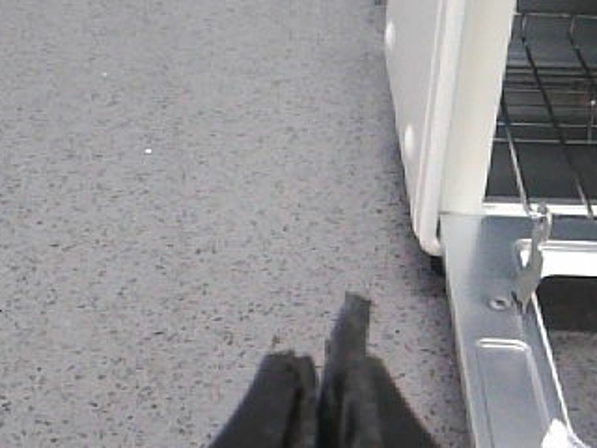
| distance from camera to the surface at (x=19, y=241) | 0.43 m. |
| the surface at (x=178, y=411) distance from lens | 0.34 m. |
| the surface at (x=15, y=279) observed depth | 0.40 m. |
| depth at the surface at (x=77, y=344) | 0.37 m. |
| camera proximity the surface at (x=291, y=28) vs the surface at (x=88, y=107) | The surface at (x=88, y=107). |
